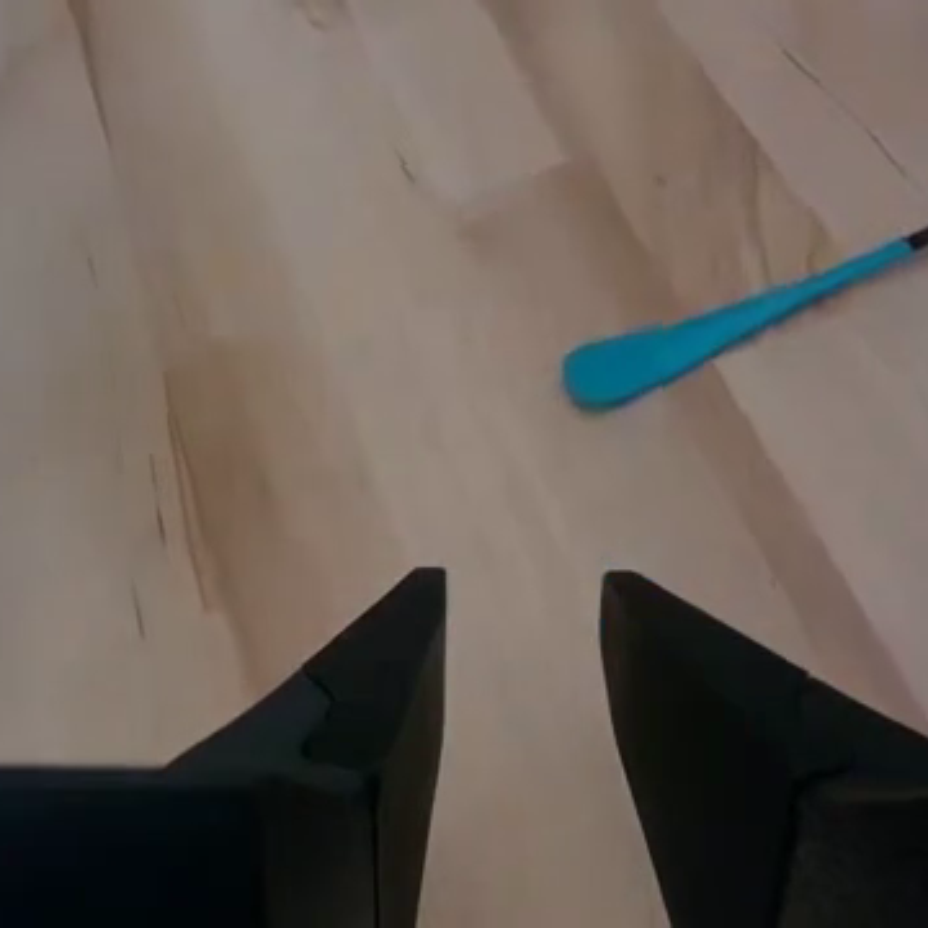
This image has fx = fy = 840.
horizontal and vertical gripper correction for the blue-handled fork at [870, 259] = right by 9.7 cm and up by 3.3 cm
the blue-handled fork at [870, 259] forward separation from fingertips along the approach axis = 12.9 cm
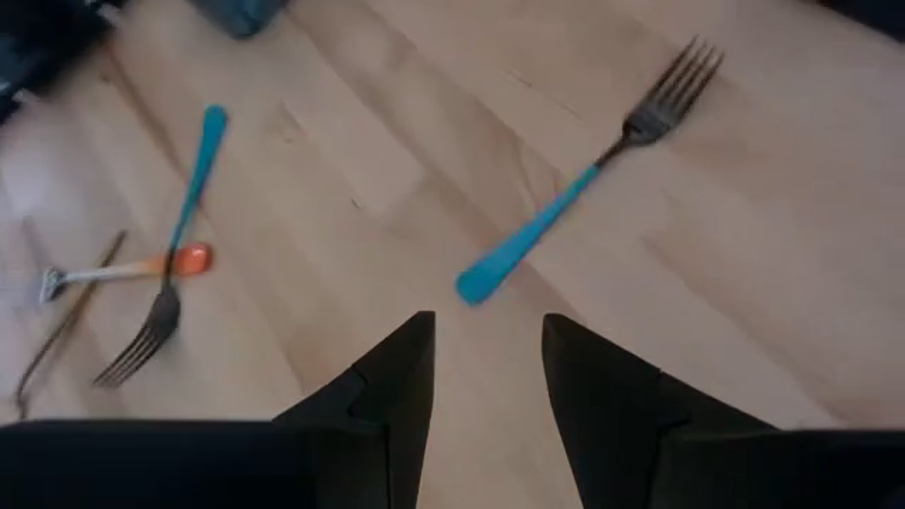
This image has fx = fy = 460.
horizontal and vertical gripper correction for the blue-handled fork at [587, 176] = right by 5.9 cm and up by 1.4 cm
the blue-handled fork at [587, 176] forward separation from fingertips along the approach axis = 14.4 cm
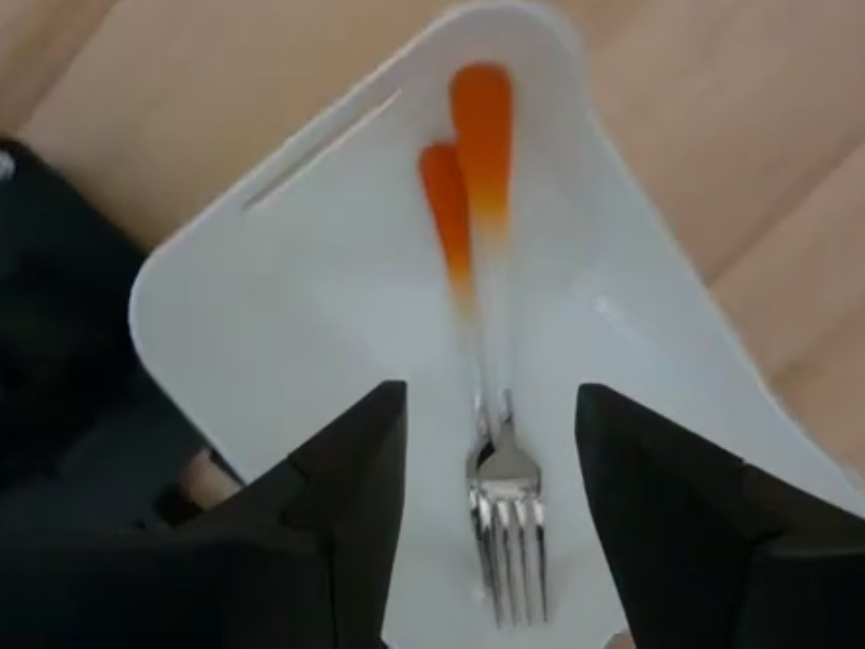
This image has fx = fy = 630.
the white tray at [306, 320] forward separation from fingertips along the approach axis = 13.1 cm
